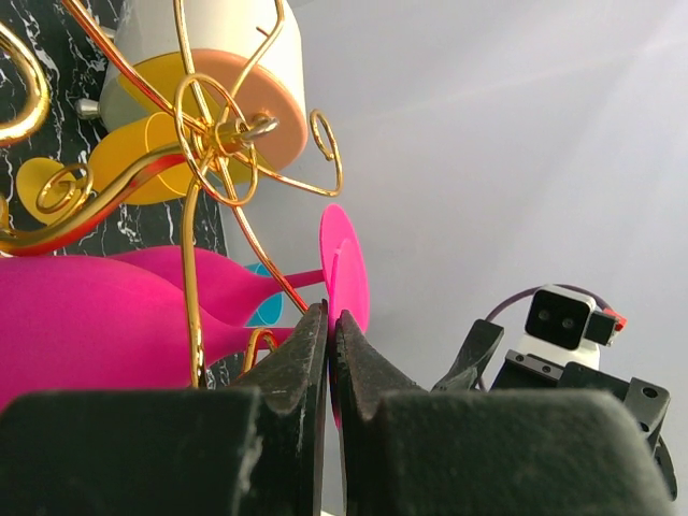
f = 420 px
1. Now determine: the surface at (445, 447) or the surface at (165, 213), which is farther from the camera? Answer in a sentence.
The surface at (165, 213) lies farther out.
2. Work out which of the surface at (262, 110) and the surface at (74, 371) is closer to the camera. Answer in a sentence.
That would be the surface at (74, 371).
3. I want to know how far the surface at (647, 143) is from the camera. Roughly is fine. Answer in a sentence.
That's 601 millimeters.
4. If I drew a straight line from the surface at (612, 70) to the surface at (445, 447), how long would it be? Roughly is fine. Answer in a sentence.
My estimate is 768 millimeters.
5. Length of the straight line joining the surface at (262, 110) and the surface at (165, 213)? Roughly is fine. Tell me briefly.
About 238 millimeters apart.
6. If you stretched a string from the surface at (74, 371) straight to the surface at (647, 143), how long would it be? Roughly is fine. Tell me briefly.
Close to 737 millimeters.
